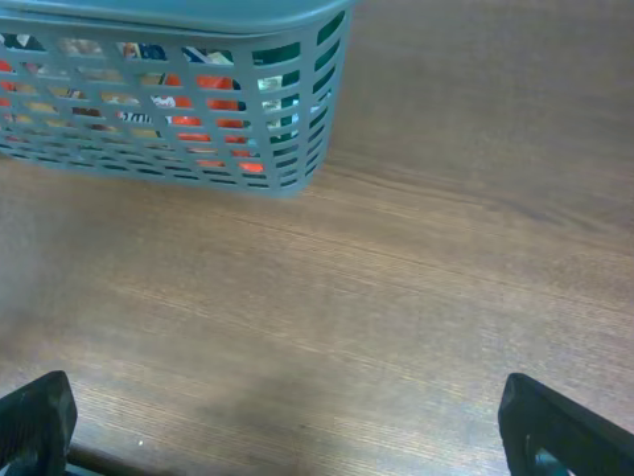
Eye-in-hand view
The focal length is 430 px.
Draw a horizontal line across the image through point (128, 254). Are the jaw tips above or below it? In the image, the jaw tips are below point (128, 254).
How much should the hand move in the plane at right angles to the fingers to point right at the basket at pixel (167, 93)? That's 7.5 centimeters to the left and 4.2 centimeters up.
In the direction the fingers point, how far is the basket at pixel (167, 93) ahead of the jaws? 20.2 centimeters more.
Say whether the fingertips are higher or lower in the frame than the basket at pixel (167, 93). The fingertips are lower in the frame.
